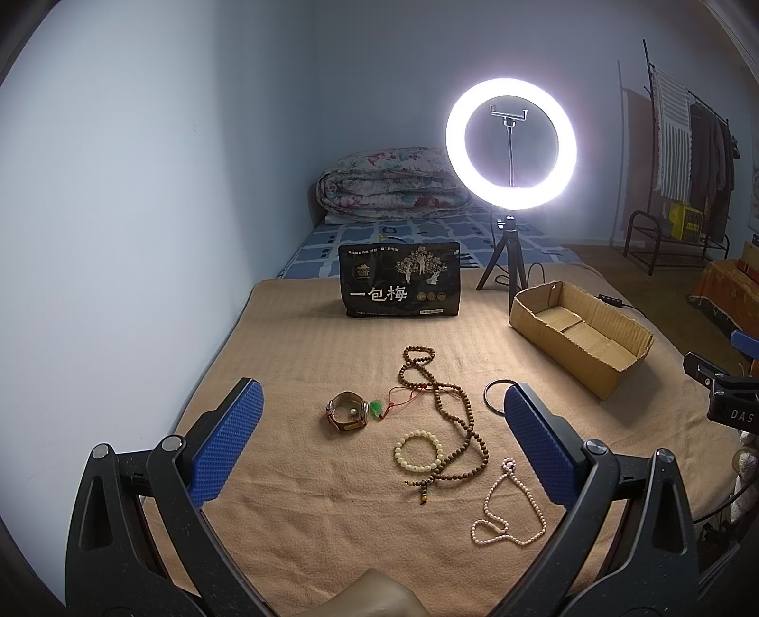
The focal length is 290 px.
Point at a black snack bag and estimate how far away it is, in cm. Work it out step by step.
Position in the image: (401, 280)
Edges: (339, 280), (460, 279)
Span in pixels = √((460 - 339)² + (280 - 279)²) = 121 px
True span ≈ 23.6 cm
Depth = focal length · true span / span in pixels = 290 · 23.6 / 121 = 56.6 cm
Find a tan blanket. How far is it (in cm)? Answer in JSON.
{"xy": [294, 361], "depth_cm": 48.5}
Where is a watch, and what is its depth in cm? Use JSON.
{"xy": [347, 412], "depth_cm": 38.7}
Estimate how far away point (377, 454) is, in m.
0.325
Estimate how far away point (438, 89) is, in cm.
134.2
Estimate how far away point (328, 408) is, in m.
0.371
